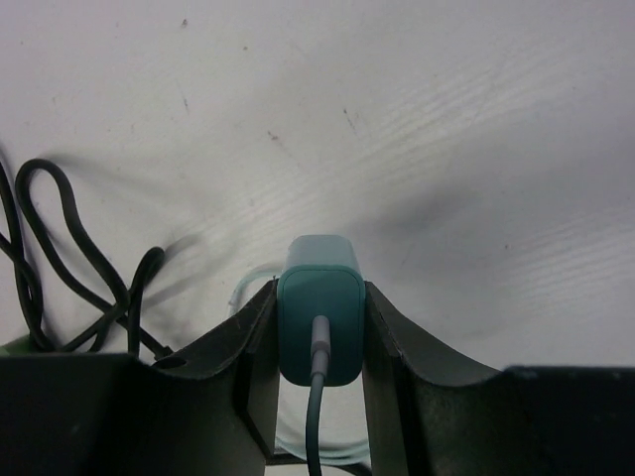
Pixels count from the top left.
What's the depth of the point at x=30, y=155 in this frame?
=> 0.276 m, roughly.
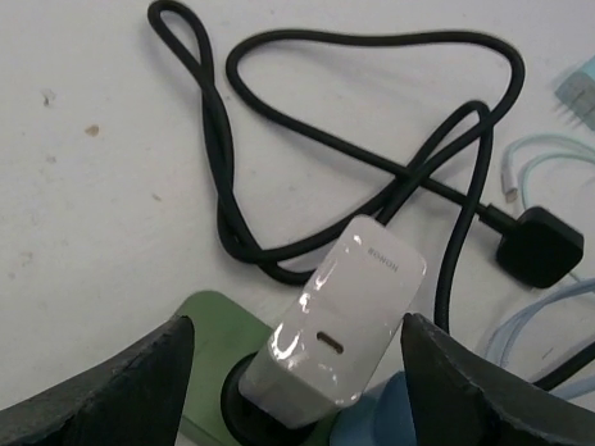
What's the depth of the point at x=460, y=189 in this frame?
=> 0.285 m, roughly.
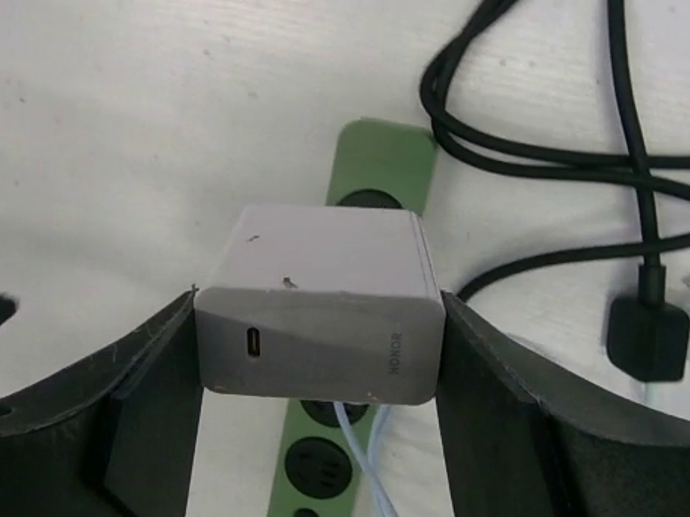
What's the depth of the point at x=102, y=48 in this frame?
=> 0.306 m, roughly.
